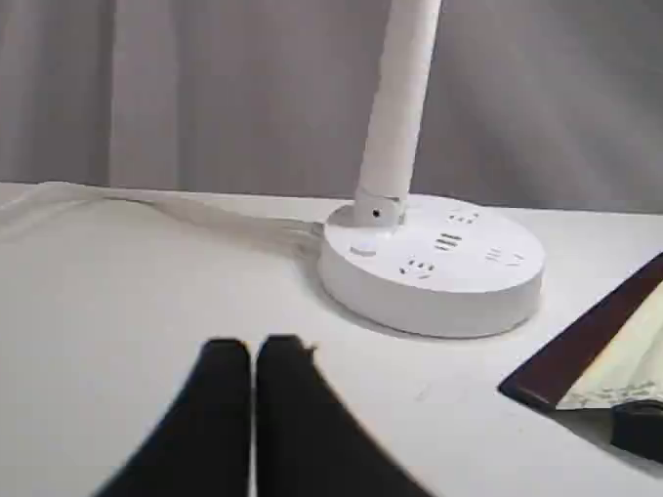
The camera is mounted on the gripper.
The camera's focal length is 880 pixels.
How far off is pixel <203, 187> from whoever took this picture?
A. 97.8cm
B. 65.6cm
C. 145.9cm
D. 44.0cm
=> C
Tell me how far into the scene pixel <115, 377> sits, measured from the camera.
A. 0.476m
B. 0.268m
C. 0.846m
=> A
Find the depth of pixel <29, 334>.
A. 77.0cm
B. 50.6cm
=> B
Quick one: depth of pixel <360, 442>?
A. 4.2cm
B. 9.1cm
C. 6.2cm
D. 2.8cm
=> B
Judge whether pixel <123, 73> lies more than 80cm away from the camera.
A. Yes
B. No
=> A
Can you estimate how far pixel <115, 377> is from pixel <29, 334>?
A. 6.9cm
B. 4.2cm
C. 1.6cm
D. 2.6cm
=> A
